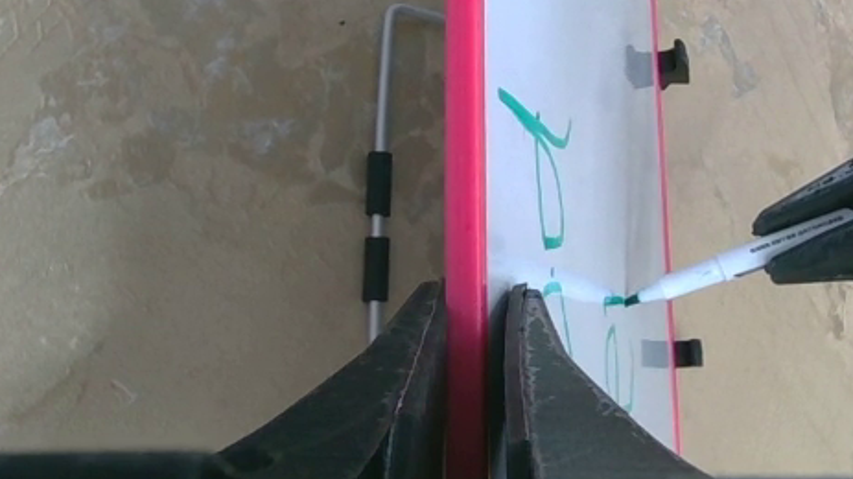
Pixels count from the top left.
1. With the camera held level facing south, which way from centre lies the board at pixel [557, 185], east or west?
west
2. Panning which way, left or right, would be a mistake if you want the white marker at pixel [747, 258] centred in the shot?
left
